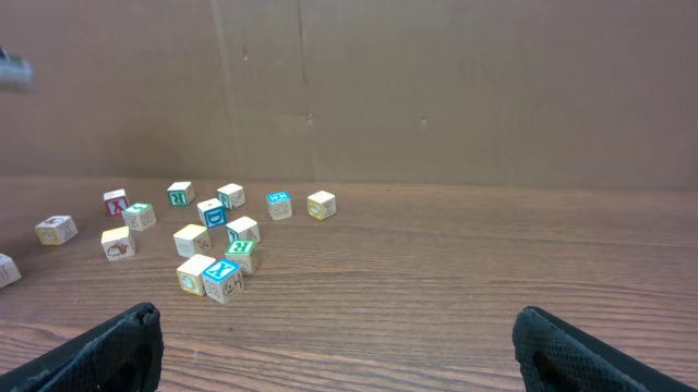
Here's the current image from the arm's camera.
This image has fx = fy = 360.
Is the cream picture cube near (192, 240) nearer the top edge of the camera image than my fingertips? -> yes
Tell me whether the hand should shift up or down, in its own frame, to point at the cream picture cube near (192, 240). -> down
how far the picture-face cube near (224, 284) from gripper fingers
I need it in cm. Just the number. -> 30.0
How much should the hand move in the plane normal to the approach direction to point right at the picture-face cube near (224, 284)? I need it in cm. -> 12.6 to the left / 16.3 down
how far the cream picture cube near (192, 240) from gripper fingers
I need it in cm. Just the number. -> 38.8
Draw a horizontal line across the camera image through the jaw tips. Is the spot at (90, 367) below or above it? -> below
